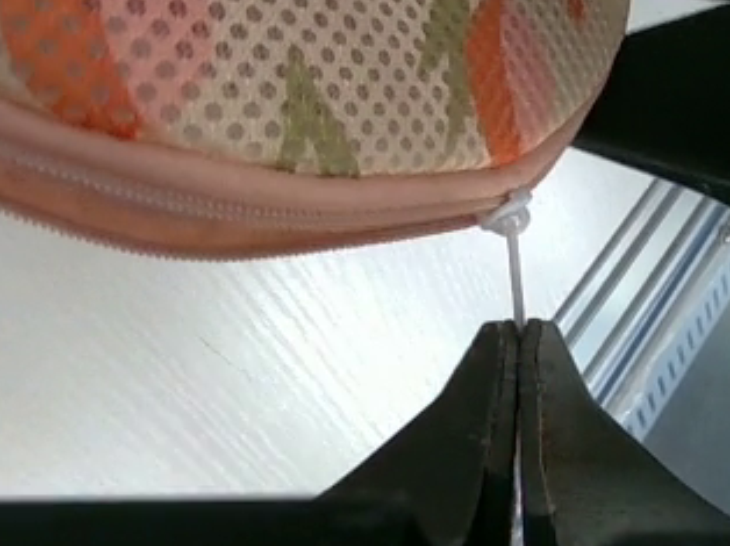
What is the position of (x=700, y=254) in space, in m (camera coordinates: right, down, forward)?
(0.179, -0.010, 0.466)

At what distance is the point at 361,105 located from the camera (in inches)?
4.84

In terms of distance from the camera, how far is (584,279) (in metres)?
0.396

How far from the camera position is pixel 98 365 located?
0.239 m

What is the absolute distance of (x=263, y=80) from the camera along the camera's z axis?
116mm

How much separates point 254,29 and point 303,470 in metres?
0.211

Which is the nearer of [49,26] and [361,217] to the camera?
[49,26]

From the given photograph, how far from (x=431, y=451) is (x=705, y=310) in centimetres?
43.7

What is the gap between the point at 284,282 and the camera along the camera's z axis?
273 millimetres

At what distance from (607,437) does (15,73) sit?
0.240 ft

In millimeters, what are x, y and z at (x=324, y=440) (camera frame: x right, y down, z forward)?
(-12, 55, 307)

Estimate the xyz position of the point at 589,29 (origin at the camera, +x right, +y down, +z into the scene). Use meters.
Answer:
(0.039, -0.042, 0.151)

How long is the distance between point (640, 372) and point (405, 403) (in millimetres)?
174

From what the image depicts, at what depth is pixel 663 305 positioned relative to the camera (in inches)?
17.78

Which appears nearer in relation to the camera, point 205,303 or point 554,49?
point 554,49

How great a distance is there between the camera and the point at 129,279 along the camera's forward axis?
0.238 meters

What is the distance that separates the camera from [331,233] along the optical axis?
0.125 m

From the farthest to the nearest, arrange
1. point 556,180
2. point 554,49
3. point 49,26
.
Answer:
point 556,180
point 554,49
point 49,26

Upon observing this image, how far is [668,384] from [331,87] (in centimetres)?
40.8

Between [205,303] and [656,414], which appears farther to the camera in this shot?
[656,414]

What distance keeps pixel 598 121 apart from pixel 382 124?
0.068 meters

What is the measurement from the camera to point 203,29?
0.112m

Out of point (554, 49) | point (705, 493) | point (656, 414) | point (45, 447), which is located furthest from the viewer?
point (705, 493)
